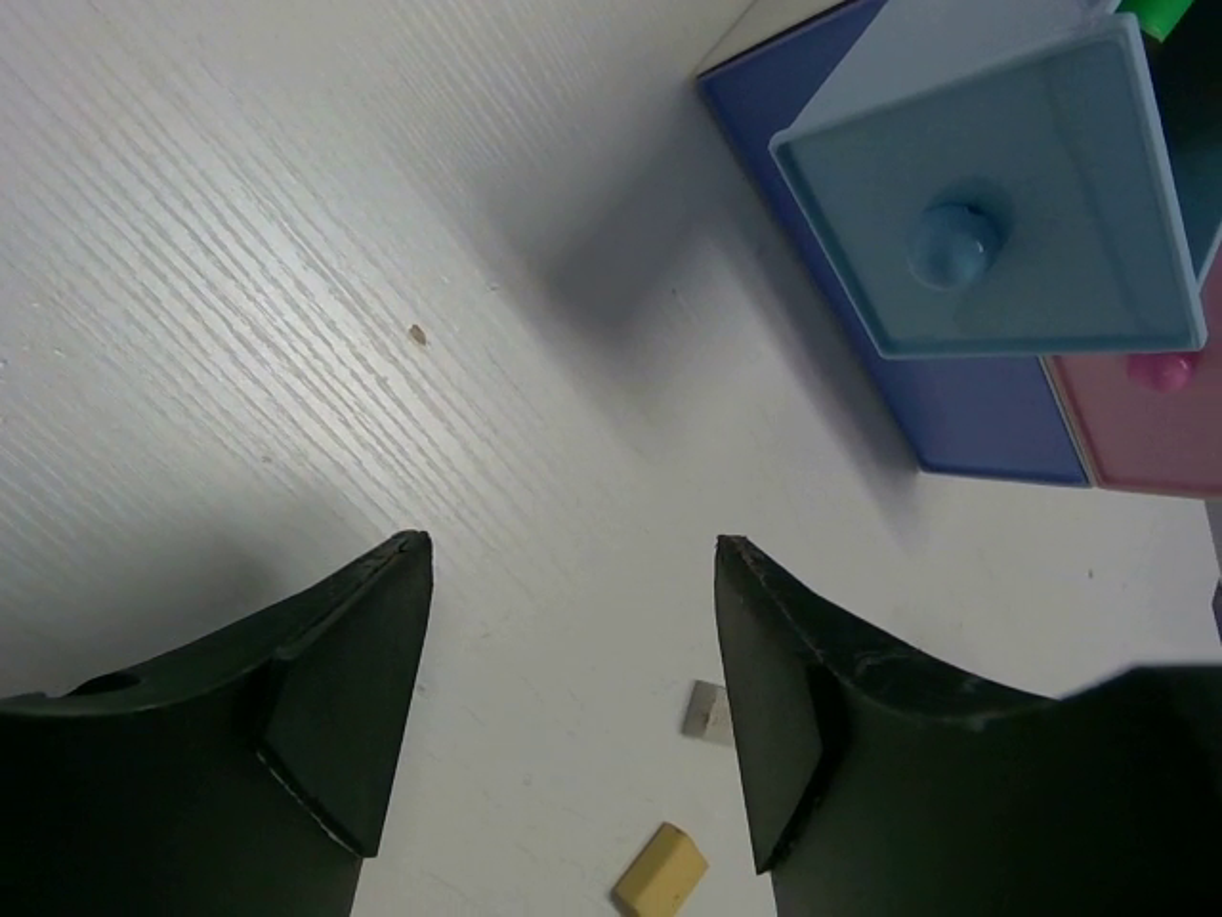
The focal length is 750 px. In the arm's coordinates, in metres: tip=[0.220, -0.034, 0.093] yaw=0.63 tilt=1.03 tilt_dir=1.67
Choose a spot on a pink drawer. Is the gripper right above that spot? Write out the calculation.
Pink drawer: pixel (1148, 440)
Going straight down, the gripper lands at: (390, 512)
Gap right in the picture ≈ 0.253 m
Gap up in the picture ≈ 0.018 m
Picture right, in the arm's axes = (cos(yaw), sin(yaw)) = (cos(0.63), sin(0.63)) = (0.808, 0.589)
Picture up, in the arm's axes = (-sin(yaw), cos(yaw)) = (-0.589, 0.808)
Move = gap right × picture right + gap up × picture up = 0.253 × (0.808, 0.589) + 0.018 × (-0.589, 0.808) = (0.194, 0.164) m
Target = tip + move = (0.220, -0.034) + (0.194, 0.164) = (0.414, 0.130) m
Length of the move = √(0.194² + 0.164²) = 0.254 m
Lined up (within 0.02 m)? 0.254 ≥ 0.02, so no
